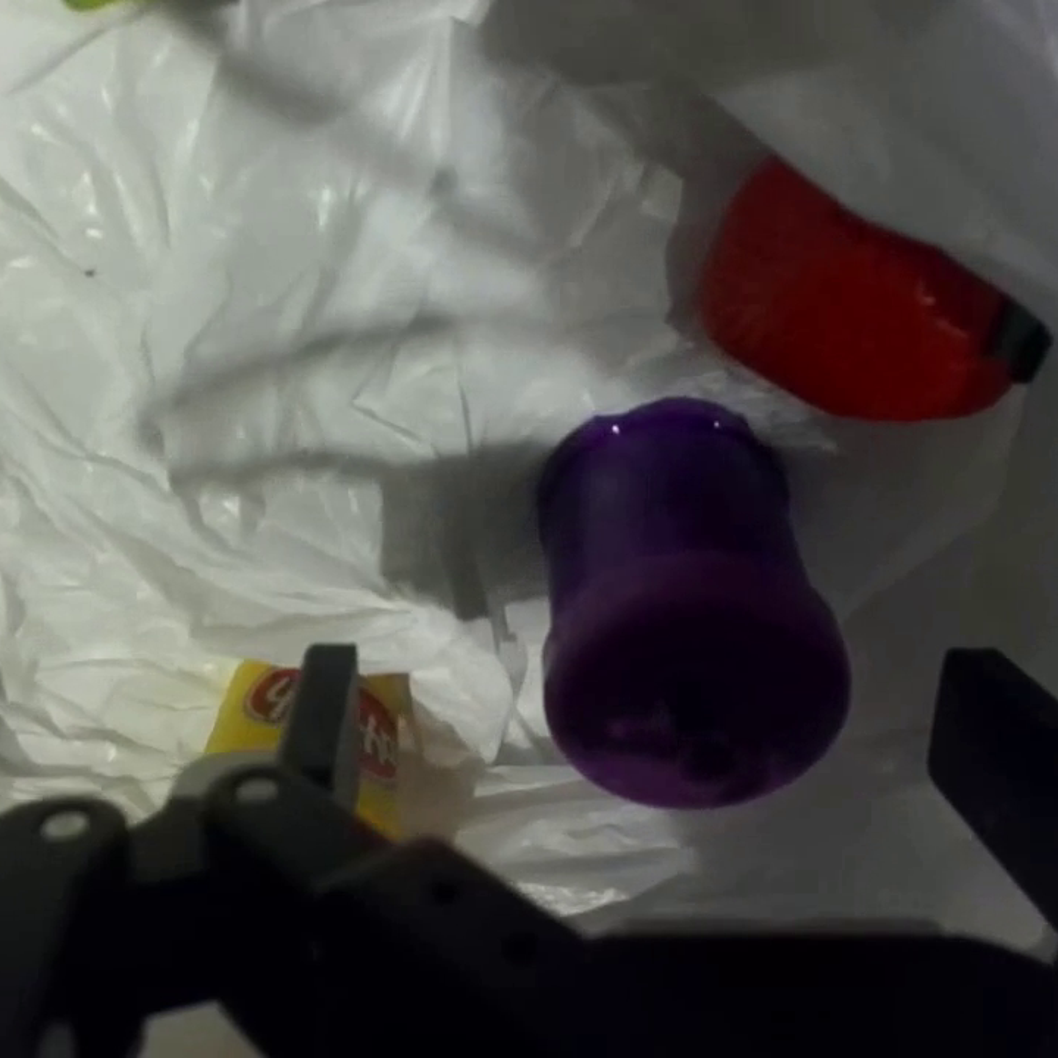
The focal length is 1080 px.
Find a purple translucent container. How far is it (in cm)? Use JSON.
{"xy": [694, 644], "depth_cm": 15.6}
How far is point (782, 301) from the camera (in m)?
0.148
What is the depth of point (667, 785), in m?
0.170
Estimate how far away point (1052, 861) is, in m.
0.130
